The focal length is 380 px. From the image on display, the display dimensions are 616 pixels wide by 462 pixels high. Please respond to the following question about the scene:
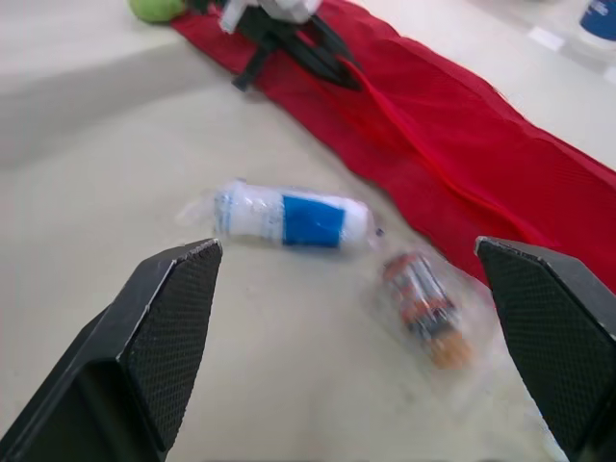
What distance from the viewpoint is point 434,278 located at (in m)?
0.207

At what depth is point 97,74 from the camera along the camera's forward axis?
298mm

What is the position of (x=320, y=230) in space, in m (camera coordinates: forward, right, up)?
(0.224, 0.007, 0.001)

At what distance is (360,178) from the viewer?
265 mm

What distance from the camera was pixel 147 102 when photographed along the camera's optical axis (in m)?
0.285

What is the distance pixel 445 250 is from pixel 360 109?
12.8cm

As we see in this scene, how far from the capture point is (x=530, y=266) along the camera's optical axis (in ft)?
0.251

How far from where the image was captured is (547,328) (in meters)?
0.072

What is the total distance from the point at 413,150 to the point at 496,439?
0.180 meters

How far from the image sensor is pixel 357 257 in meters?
0.227

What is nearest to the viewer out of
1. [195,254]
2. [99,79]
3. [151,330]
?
[151,330]

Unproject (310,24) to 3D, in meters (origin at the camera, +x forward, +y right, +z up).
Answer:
(0.298, 0.001, 0.165)

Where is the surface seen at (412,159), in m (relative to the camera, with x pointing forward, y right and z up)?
(0.263, 0.072, 0.051)

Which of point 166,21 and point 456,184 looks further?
point 166,21

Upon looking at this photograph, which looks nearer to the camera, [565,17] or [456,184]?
[456,184]

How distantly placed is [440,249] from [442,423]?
101 mm

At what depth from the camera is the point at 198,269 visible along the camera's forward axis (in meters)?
0.087

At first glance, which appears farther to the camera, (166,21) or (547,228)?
(166,21)

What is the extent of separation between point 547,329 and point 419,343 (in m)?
0.135

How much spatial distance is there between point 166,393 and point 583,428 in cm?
7.3

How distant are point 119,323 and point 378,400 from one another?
15.1 centimetres

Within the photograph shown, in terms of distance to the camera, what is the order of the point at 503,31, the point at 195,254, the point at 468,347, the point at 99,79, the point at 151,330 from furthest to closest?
the point at 503,31
the point at 99,79
the point at 468,347
the point at 195,254
the point at 151,330

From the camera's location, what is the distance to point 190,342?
8.1cm
